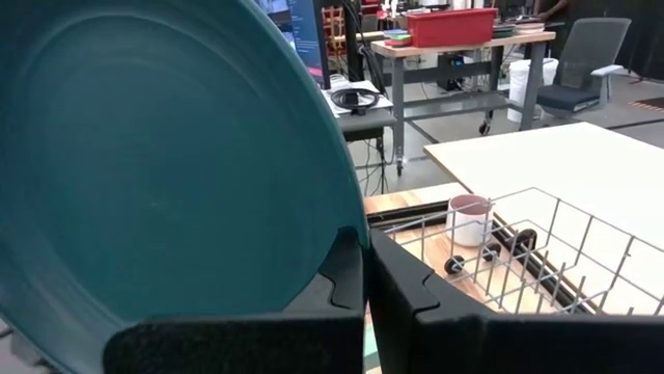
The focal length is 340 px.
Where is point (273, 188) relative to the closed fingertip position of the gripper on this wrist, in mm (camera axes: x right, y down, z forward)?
(-34, -19, 16)

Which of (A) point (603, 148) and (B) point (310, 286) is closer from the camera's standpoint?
(B) point (310, 286)

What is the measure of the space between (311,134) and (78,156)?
100mm

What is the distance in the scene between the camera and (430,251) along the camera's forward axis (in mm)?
761

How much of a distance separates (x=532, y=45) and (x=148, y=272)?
328.2 cm

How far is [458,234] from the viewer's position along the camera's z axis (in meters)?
0.771

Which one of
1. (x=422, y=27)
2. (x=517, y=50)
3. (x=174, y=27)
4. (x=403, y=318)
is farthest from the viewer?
(x=517, y=50)

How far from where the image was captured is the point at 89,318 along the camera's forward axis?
15.2 cm

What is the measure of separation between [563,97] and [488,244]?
2.699 metres

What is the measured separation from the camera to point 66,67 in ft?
0.406

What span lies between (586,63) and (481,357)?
3587mm

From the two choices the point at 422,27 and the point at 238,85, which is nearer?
the point at 238,85

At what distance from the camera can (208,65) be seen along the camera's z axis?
0.115 metres

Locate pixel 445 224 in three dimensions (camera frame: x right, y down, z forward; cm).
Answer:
(28.1, 8.9, 85.4)

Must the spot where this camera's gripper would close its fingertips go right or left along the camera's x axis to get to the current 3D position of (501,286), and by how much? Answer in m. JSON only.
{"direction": "right", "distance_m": 0.317}

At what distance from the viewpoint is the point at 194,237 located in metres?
0.139

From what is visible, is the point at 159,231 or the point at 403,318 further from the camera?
the point at 159,231

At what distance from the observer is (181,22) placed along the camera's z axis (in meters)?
0.111

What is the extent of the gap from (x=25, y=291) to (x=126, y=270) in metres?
0.042

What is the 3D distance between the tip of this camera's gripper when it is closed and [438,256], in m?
0.687

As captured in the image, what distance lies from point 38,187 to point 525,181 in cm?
113.2

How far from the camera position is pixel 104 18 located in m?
0.116

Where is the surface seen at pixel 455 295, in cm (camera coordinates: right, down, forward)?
(2.4, 2.1, 6.5)

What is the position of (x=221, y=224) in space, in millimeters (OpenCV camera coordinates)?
(-46, 14, 135)

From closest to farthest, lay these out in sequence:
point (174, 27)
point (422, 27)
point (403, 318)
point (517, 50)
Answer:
point (403, 318), point (174, 27), point (422, 27), point (517, 50)

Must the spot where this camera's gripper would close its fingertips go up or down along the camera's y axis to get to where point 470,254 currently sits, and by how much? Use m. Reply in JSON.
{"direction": "down", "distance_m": 0.125}

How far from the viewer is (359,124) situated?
1.137 metres
